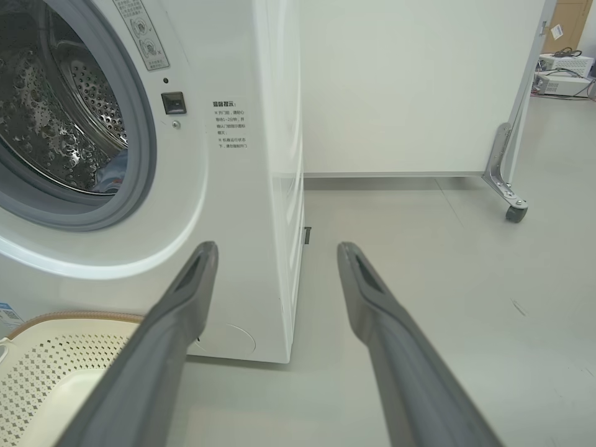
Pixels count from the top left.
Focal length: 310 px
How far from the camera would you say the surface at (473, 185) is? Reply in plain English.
The depth is 1.132 m.

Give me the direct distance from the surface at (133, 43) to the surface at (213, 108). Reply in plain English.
Looks like 0.094 m.

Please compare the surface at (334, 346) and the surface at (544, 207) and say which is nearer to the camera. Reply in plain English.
The surface at (334, 346), by the look of it.

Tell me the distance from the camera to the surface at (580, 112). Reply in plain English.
The camera is 1.873 m from the surface at (580, 112).

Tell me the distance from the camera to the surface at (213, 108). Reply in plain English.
0.290 m, roughly.

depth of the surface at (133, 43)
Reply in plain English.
0.276 m from the camera.

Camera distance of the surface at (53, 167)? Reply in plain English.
It's about 0.458 m away.

